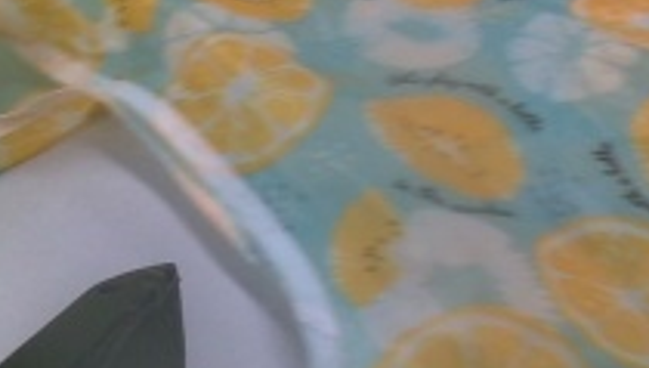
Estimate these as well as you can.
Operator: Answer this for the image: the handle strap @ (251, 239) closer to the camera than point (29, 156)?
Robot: yes
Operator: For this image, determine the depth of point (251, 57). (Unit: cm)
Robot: 20.1
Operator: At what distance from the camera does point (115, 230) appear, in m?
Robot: 0.196
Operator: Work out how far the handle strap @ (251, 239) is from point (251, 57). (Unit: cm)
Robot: 5.9
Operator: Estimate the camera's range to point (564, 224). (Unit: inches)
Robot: 7.0
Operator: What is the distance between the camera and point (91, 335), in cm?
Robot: 7.9
